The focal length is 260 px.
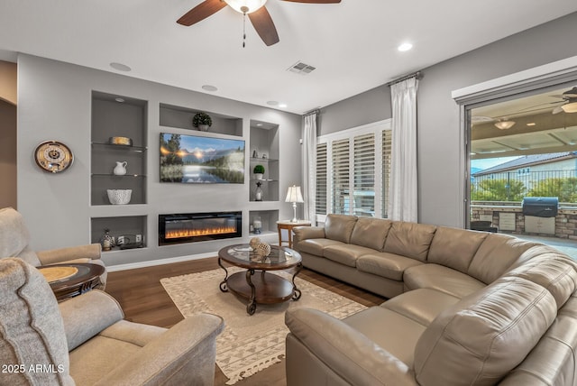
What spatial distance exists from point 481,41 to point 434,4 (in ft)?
3.47

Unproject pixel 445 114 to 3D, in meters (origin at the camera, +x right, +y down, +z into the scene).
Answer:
(2.09, -1.04, 3.52)

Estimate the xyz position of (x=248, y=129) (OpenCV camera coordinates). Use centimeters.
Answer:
(-80, -127, 530)

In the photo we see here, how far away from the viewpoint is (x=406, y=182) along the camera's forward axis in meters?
3.89

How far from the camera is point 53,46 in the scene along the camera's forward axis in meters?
3.20

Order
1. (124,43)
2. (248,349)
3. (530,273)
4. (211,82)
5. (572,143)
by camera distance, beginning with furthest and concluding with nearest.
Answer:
(211,82), (124,43), (572,143), (248,349), (530,273)

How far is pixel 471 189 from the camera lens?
3.37m

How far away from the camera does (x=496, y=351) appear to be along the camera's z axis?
74cm

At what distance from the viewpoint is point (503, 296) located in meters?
0.92

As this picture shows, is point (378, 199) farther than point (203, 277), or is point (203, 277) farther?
point (378, 199)

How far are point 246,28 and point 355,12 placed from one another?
1122mm

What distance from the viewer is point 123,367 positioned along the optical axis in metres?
0.95

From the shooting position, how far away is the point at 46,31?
288 centimetres

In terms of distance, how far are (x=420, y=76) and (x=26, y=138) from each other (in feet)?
17.5

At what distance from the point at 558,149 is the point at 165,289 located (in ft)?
15.1

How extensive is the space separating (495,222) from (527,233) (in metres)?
0.31

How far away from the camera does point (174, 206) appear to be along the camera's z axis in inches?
178

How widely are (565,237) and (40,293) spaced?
400 centimetres

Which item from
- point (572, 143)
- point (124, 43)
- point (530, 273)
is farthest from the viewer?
point (124, 43)

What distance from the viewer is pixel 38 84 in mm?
3486

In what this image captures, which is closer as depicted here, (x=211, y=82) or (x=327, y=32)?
(x=327, y=32)

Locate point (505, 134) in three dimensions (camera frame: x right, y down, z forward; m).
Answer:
(2.58, -0.69, 3.15)

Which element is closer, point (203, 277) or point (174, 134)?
point (203, 277)
